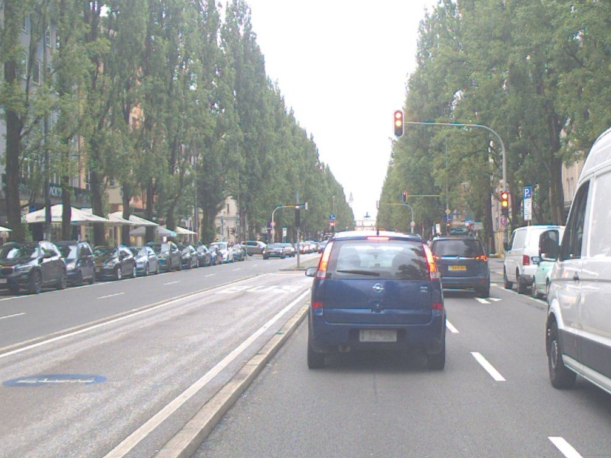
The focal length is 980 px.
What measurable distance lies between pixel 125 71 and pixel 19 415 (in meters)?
55.5

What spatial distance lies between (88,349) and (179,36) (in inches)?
2536

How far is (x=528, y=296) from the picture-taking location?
87.2 feet

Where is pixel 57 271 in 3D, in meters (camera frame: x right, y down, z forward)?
(-8.45, 1.40, 34.36)

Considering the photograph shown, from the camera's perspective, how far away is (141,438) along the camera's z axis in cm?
705

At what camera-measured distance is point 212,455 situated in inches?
277

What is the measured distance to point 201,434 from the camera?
727 cm

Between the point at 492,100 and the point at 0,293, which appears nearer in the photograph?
the point at 0,293

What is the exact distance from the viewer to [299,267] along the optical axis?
5104cm

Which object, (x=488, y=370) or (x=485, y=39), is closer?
(x=488, y=370)

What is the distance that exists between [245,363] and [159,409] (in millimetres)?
3079

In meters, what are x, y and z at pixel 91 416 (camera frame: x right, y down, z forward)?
(-1.72, 1.44, 8.04)

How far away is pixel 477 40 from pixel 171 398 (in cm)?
6265

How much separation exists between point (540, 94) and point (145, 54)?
3555 centimetres

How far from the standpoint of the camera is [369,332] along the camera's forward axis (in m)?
11.3

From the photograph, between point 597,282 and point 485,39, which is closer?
point 597,282

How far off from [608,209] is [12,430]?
5053 millimetres

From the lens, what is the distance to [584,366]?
8943 millimetres

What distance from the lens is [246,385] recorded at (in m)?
9.80

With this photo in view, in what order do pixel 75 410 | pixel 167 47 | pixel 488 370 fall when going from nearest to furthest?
1. pixel 75 410
2. pixel 488 370
3. pixel 167 47

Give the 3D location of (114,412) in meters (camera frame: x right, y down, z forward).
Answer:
(-1.56, 1.43, 8.19)

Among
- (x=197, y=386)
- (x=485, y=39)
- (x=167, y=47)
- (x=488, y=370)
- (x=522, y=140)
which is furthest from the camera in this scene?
(x=167, y=47)

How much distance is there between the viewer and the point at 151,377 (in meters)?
10.2
